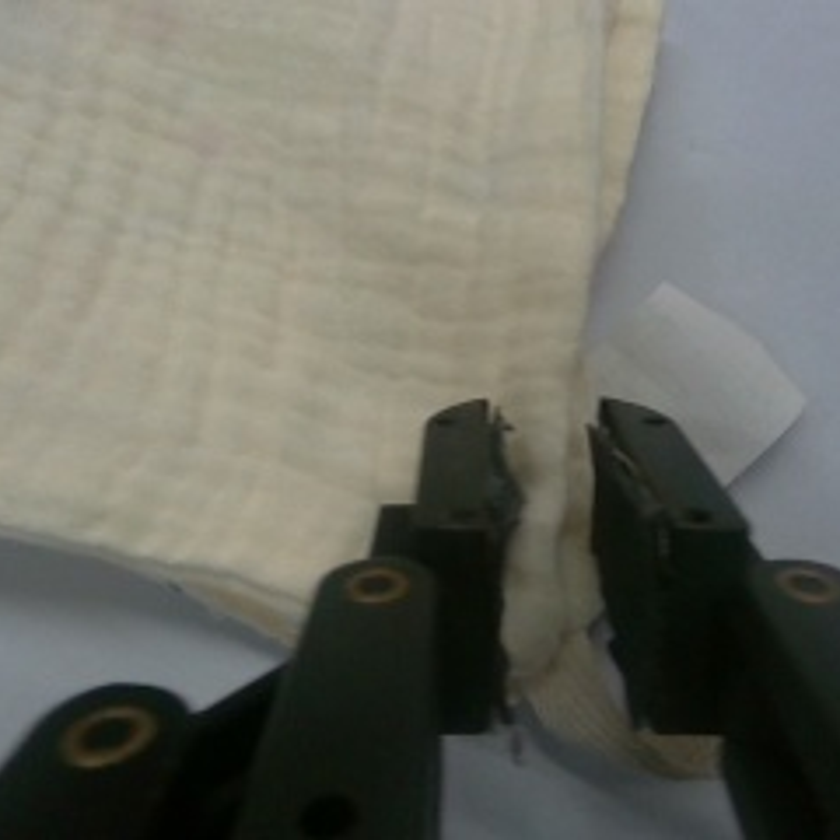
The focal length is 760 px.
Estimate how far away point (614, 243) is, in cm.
14.9
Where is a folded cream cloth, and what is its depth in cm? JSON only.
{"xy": [211, 299], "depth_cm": 13.6}
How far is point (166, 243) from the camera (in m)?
0.144
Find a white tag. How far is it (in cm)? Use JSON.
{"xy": [698, 376], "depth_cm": 13.4}
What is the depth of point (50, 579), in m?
0.138
